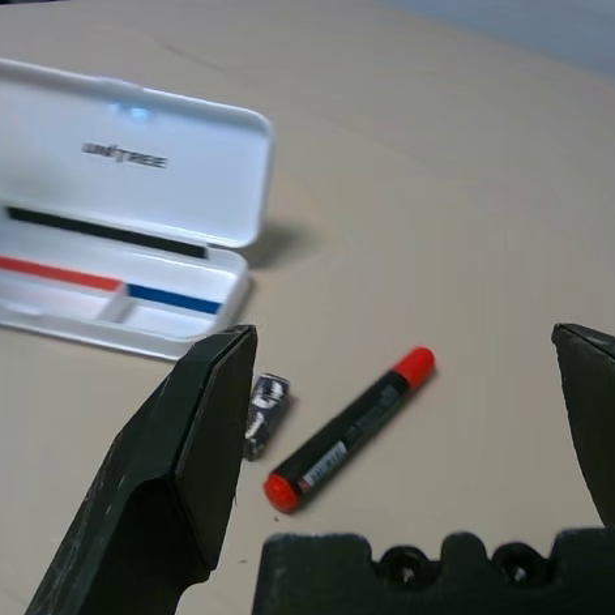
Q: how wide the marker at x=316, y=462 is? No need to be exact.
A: Something like 2 cm.
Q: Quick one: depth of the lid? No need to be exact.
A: I'd estimate 33 cm.
